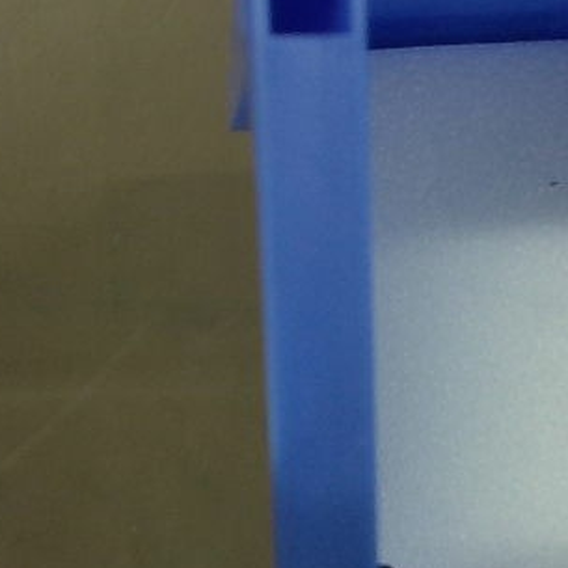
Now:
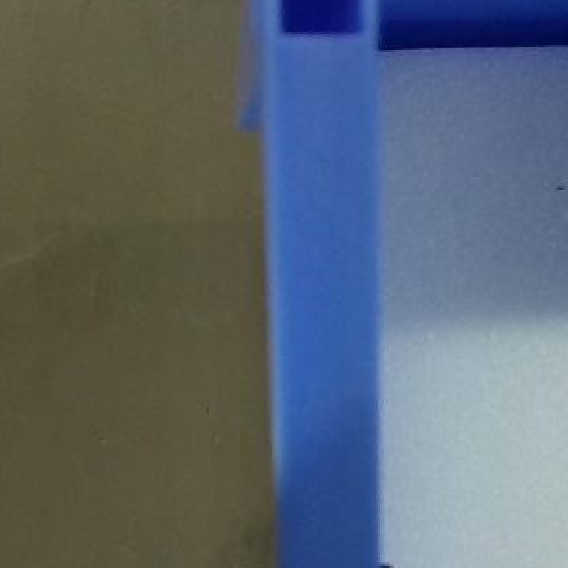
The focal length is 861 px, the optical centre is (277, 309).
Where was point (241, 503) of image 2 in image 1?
out of view
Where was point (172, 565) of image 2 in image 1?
out of view
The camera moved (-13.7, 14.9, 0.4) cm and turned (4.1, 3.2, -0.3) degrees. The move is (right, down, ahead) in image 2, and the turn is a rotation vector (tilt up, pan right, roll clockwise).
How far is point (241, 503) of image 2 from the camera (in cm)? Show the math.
In image 1: out of view, so can't triangulate
Depth by eye ≈ 31.9 cm
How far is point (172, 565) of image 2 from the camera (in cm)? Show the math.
In image 1: out of view, so can't triangulate
Depth by eye ≈ 32.0 cm
